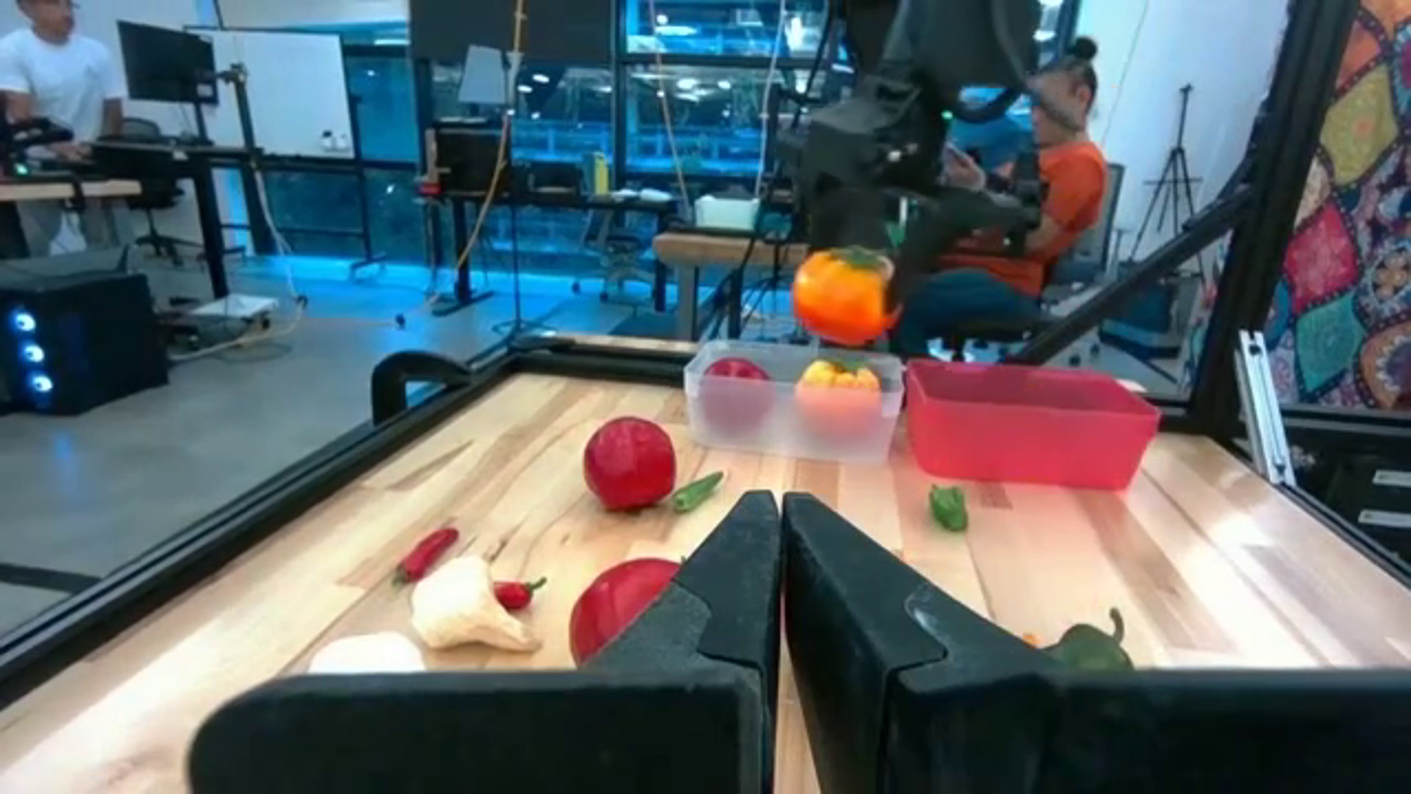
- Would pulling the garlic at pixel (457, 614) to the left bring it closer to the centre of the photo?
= no
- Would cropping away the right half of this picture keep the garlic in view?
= yes
